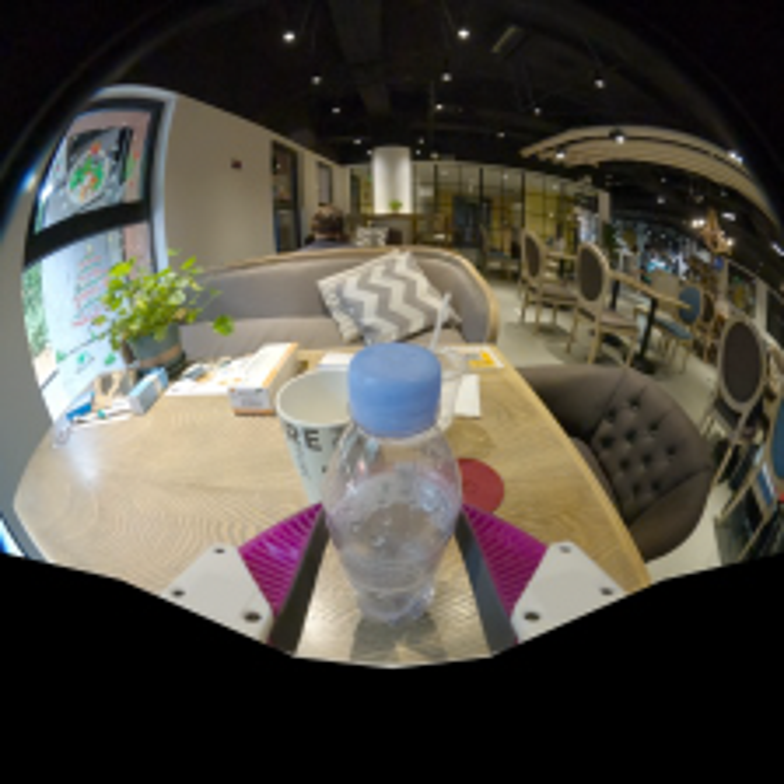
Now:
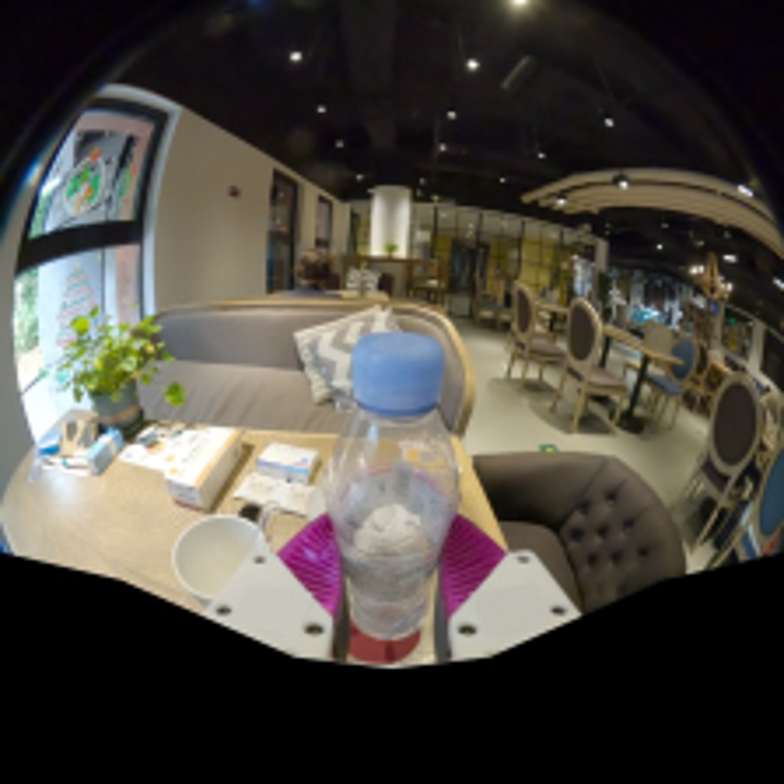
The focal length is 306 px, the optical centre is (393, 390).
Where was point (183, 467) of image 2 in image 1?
[246, 376]
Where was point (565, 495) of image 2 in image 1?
[592, 404]
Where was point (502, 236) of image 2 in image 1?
[503, 190]
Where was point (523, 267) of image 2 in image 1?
[527, 219]
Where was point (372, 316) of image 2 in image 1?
[393, 259]
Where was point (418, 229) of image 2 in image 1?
[420, 186]
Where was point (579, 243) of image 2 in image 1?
[581, 194]
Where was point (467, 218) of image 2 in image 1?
[467, 173]
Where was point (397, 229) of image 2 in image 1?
[399, 187]
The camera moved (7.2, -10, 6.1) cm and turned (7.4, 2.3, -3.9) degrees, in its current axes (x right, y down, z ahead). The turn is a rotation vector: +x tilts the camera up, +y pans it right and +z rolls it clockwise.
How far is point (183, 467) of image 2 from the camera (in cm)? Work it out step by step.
Match in image 1: (246, 376)
Lens distortion: too large to triangulate
Estimated depth: about 37.5 cm
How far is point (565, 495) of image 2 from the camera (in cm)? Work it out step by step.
Match in image 1: (592, 404)
Lens distortion: too large to triangulate
Estimated depth: about 65.9 cm
